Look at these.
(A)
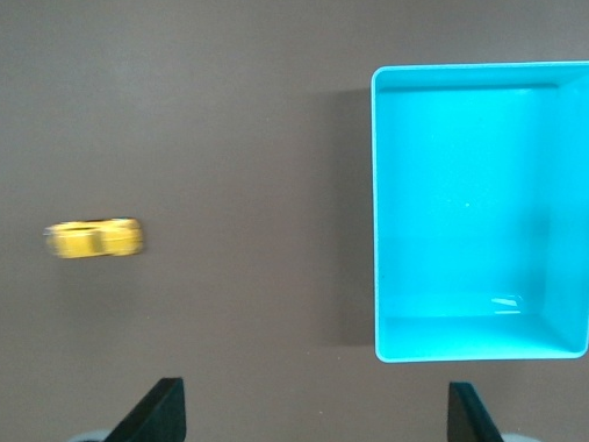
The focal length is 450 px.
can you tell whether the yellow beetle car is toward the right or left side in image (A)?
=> left
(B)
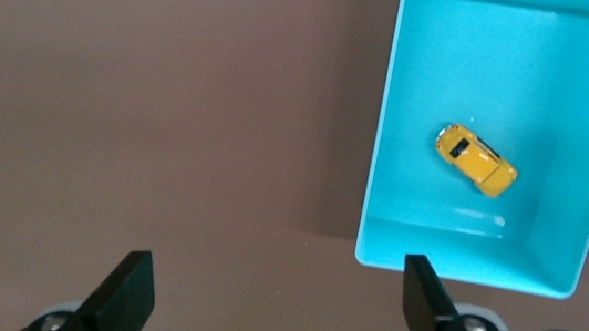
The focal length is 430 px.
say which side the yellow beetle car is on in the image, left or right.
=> right
